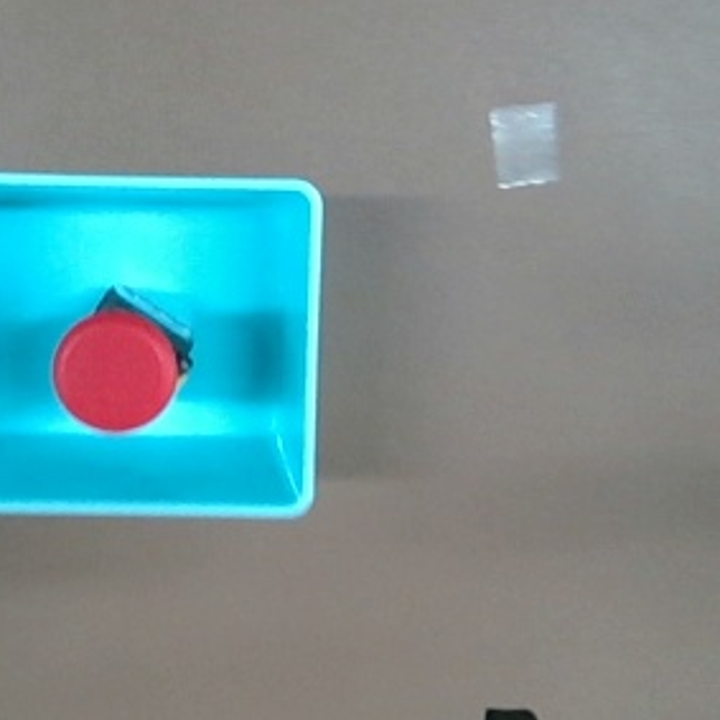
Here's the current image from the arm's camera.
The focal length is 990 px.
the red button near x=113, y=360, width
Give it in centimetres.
3.7 cm, roughly.
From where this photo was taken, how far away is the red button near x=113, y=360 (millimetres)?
About 302 mm.
